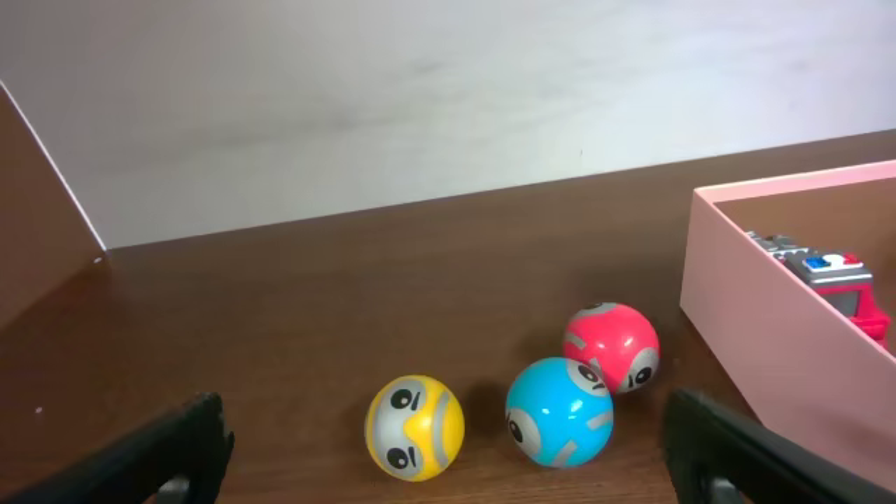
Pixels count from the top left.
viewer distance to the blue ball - 0.233 m
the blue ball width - 0.056 m
